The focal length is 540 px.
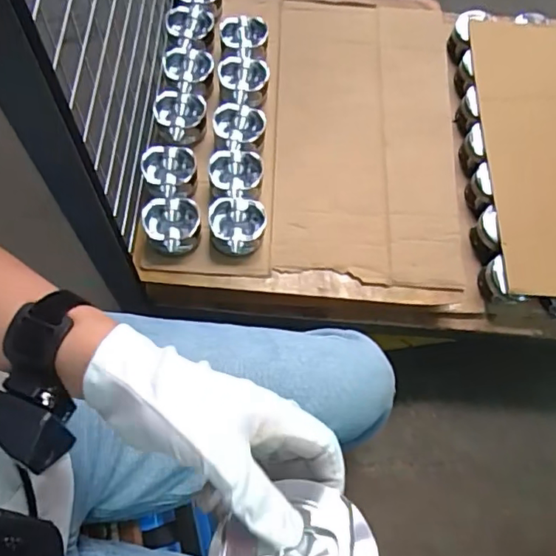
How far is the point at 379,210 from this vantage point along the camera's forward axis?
2.898ft

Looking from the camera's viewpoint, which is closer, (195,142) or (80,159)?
(80,159)

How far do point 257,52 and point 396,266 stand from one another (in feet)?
1.49

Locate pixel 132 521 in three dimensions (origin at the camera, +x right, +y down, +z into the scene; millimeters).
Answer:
(-141, 233, 513)

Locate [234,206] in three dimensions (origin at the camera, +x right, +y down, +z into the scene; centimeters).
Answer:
(-6.9, -11.0, 82.2)

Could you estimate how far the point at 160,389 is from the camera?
282 mm

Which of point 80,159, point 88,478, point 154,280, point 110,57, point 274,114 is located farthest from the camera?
point 274,114

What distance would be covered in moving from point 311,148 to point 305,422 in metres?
0.71

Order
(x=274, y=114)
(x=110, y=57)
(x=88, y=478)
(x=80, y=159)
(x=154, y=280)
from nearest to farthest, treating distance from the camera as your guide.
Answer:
(x=88, y=478) → (x=80, y=159) → (x=110, y=57) → (x=154, y=280) → (x=274, y=114)

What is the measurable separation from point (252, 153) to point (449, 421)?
614 mm

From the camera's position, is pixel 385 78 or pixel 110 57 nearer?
pixel 110 57

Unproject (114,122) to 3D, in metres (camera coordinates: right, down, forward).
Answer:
(-0.224, -0.212, 0.722)

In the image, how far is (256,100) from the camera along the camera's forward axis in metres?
0.91

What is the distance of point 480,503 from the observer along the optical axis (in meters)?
1.02

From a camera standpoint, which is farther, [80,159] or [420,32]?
[420,32]

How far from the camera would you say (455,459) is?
3.395 feet

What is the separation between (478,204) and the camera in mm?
961

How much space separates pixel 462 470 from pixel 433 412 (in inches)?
4.61

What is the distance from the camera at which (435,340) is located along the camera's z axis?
1099mm

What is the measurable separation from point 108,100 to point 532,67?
0.79m

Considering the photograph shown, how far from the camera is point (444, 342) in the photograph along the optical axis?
1.09 meters

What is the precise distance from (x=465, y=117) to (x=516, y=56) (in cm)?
16.0

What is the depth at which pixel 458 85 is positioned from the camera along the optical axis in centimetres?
109.2
